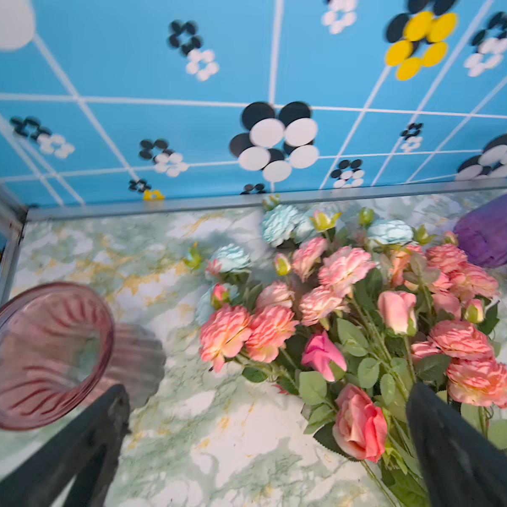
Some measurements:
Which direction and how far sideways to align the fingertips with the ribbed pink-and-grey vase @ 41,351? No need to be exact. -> 8 inches to the left
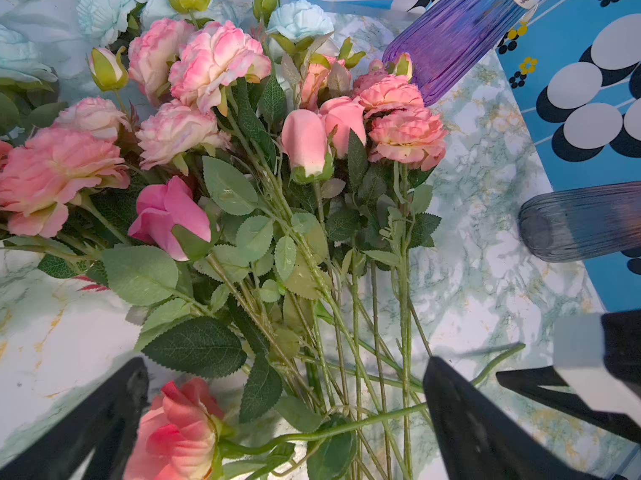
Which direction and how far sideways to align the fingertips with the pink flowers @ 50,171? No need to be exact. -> 5 inches to the left
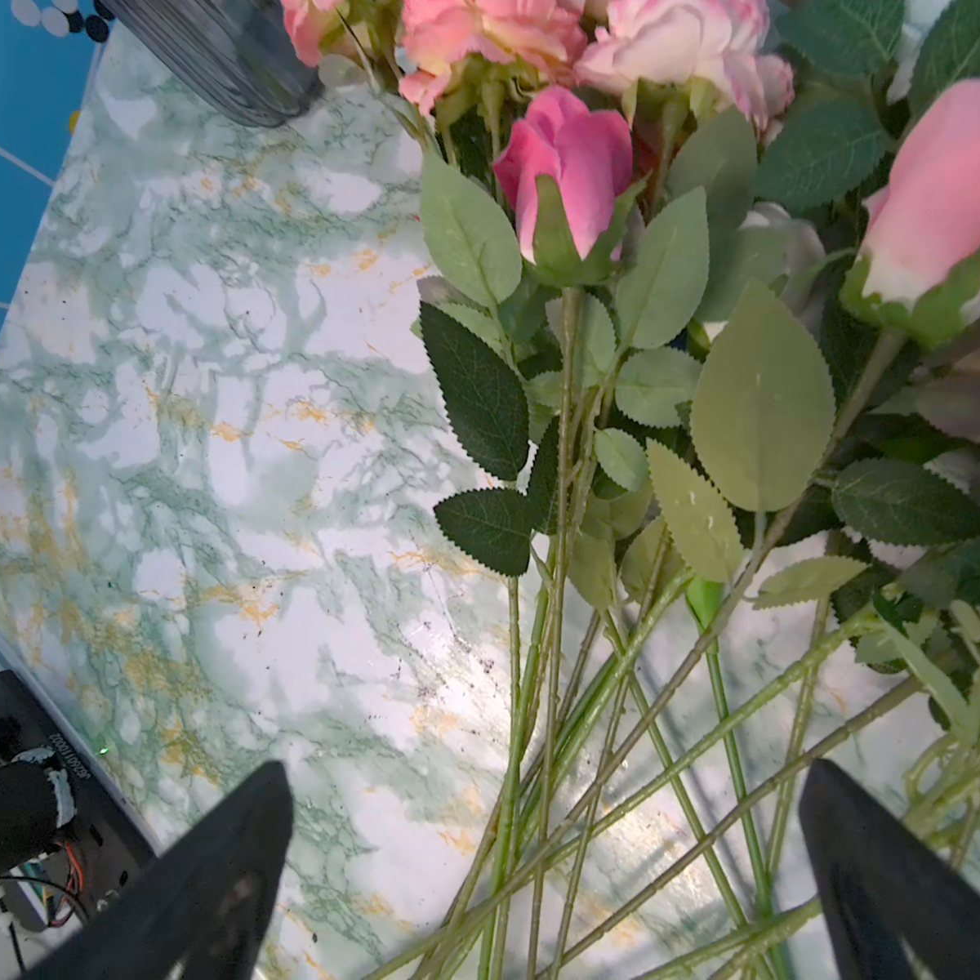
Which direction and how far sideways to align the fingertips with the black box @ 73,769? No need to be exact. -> 12 inches to the left
